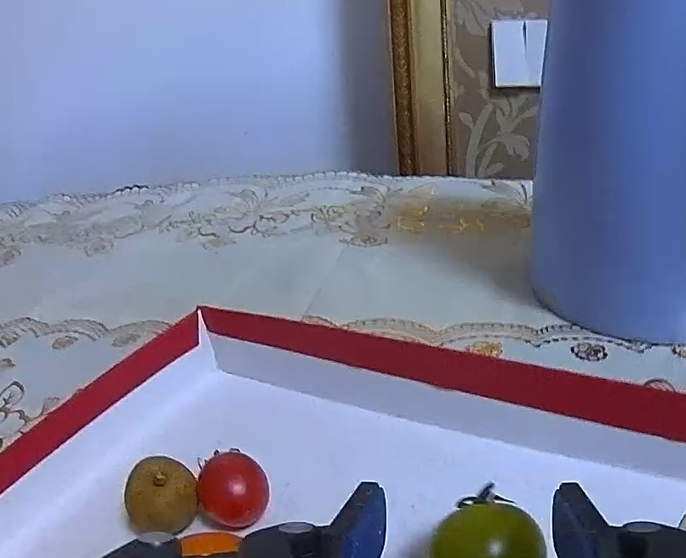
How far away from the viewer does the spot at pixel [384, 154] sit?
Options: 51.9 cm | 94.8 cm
94.8 cm
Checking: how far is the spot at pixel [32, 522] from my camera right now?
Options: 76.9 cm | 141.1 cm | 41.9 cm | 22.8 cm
22.8 cm
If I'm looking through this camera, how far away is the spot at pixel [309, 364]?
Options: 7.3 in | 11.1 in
11.1 in
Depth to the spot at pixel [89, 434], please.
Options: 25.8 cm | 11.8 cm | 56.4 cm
25.8 cm
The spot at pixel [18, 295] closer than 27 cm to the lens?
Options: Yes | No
No
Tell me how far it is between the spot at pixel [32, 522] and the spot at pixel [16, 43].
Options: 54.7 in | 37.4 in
37.4 in
